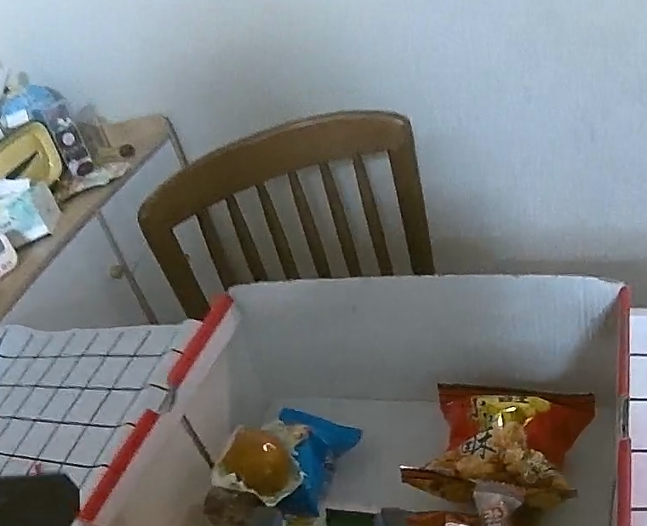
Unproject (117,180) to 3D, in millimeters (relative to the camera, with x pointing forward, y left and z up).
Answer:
(1065, 357, 153)

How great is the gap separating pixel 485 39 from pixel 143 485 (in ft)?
3.011

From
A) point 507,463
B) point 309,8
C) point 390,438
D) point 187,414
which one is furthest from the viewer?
point 309,8

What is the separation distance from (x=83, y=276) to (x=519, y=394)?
0.754 m

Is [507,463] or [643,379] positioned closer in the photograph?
[507,463]

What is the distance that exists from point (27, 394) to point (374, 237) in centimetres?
64.9

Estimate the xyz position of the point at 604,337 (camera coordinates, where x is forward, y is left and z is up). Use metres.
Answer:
(0.374, -0.178, -0.042)

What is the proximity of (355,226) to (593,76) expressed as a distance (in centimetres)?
49.9

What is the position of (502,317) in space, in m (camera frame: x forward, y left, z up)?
(0.397, -0.115, -0.033)

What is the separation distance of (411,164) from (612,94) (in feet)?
1.258

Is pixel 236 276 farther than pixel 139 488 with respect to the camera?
Yes

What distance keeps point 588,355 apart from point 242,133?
3.137 feet

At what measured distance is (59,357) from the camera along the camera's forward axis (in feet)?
2.184

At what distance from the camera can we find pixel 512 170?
3.717 feet

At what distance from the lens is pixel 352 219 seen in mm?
1107

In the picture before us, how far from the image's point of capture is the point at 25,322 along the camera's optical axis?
2.667 feet

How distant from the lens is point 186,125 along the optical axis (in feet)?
4.067

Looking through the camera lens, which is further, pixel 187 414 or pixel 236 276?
pixel 236 276

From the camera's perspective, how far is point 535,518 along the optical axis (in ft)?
1.114

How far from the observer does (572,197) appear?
112.6cm

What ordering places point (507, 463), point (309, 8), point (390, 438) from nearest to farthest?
point (507, 463) → point (390, 438) → point (309, 8)

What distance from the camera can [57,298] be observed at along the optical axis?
2.890 ft

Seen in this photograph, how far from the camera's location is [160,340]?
63.3 centimetres
